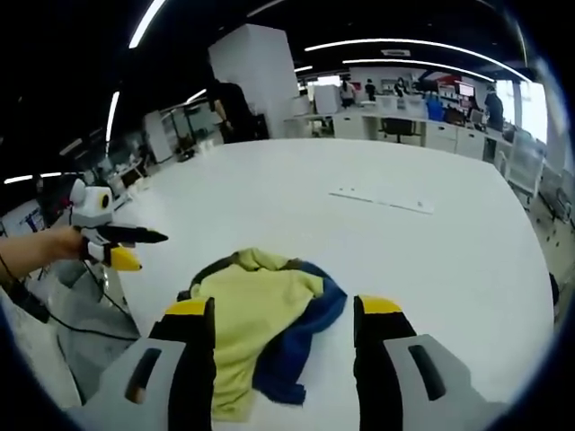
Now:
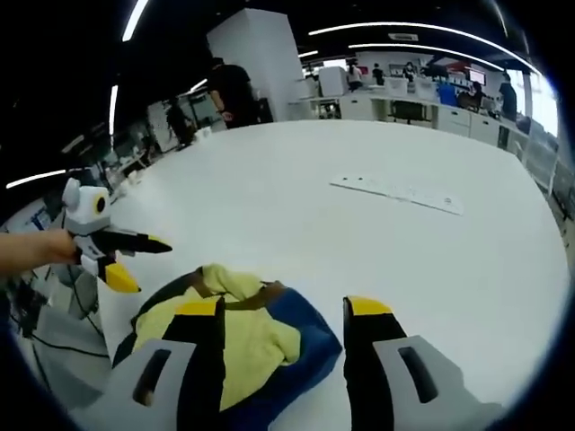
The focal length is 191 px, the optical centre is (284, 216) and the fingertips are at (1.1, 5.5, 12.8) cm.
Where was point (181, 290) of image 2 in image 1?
[222, 267]
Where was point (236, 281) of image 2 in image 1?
[269, 257]
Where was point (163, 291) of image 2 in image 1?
[209, 268]
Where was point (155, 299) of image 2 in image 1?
[204, 273]
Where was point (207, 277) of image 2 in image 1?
[244, 257]
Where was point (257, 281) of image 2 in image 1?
[284, 257]
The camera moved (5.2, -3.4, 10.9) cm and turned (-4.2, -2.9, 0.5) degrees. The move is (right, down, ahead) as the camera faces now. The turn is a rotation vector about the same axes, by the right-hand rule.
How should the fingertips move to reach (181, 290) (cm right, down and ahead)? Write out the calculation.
In image 1: (222, 267)
Lens distortion: too large to triangulate
Estimated depth ~ 22.9 cm
Right of the camera ~ -14.7 cm
Down from the camera ~ 10.6 cm
From the fingertips = (right, down, depth) - fingertips = (-14.7, 10.6, 22.9) - (1.1, 5.5, 12.8) = (-15.8, 5.1, 10.1) cm
If I closed now, would that point be between the fingertips? no
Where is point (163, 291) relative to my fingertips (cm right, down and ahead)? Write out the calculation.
In image 1: (209, 268)
Lens distortion: too large to triangulate
Estimated depth ~ 22.6 cm
Right of the camera ~ -18.0 cm
Down from the camera ~ 11.2 cm
From the fingertips = (right, down, depth) - fingertips = (-18.0, 11.2, 22.6) - (1.1, 5.5, 12.8) = (-19.1, 5.7, 9.8) cm
If I closed now, would that point be between the fingertips? no
